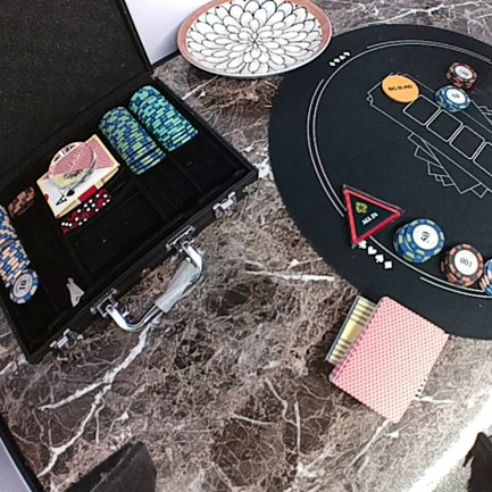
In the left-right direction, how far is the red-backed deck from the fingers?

2.7 inches to the right to line up with the red-backed deck.

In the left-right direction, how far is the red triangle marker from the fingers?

2.5 inches to the right to line up with the red triangle marker.

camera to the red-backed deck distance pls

Close to 12.3 inches.

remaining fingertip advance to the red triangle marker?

Roughly 12.5 inches ahead of the tips.

